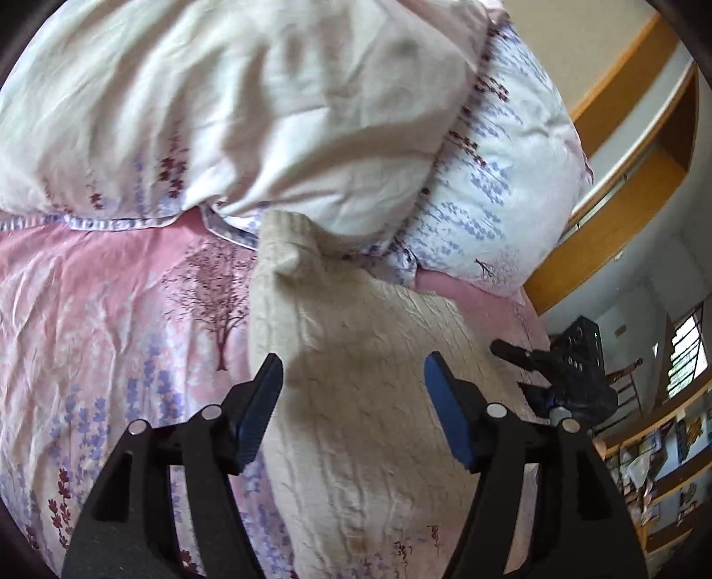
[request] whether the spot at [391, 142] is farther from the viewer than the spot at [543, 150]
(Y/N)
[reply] N
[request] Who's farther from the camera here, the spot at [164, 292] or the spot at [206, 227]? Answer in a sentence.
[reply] Between the spot at [206, 227] and the spot at [164, 292], the one that lies farther from the camera is the spot at [206, 227].
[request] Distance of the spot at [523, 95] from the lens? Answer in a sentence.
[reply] From the viewpoint of this photo, the spot at [523, 95] is 9.2 in away.
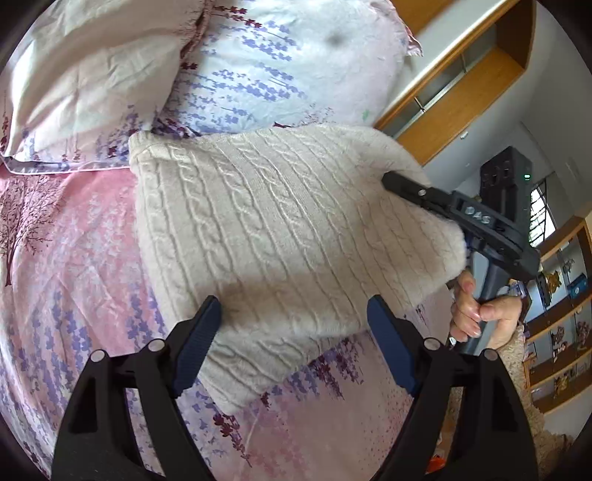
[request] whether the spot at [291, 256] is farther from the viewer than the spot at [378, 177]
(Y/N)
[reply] N
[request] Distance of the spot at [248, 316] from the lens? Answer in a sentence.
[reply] From the viewpoint of this photo, the spot at [248, 316] is 5.0 in away.
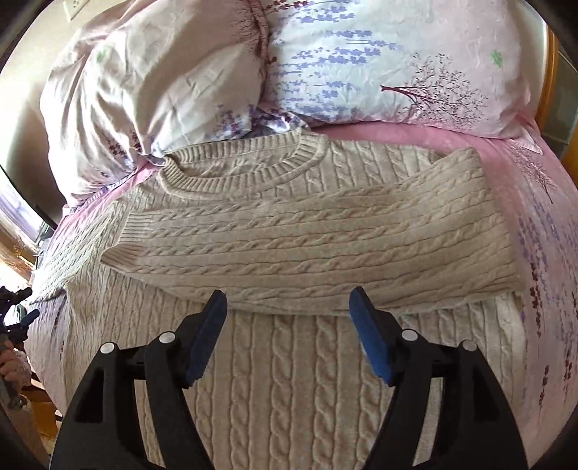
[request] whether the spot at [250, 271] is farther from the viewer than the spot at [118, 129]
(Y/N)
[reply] N
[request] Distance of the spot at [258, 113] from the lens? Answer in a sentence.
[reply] From the viewpoint of this photo, the spot at [258, 113] is 9.5 in away.
